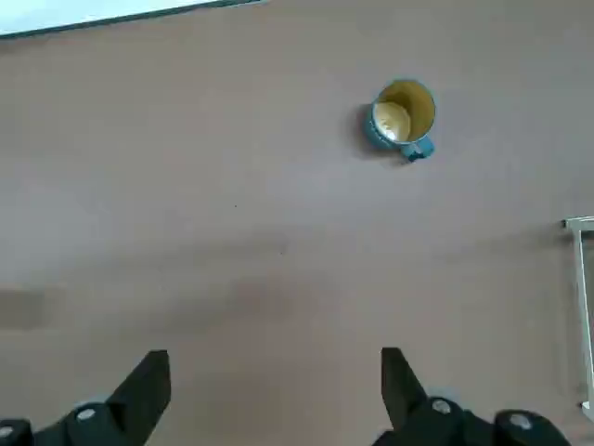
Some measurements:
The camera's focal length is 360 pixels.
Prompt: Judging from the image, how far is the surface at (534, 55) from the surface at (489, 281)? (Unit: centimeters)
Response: 34.5 cm

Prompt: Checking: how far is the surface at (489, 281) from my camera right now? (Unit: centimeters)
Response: 55.7 cm

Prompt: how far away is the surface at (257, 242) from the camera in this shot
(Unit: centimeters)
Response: 55.8 cm

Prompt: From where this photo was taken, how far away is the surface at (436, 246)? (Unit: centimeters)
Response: 55.4 cm

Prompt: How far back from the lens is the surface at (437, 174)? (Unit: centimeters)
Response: 54.6 cm

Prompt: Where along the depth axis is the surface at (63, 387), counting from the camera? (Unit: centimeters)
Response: 57.7 cm

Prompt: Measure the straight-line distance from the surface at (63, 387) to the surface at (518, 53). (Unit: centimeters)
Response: 87.9 cm

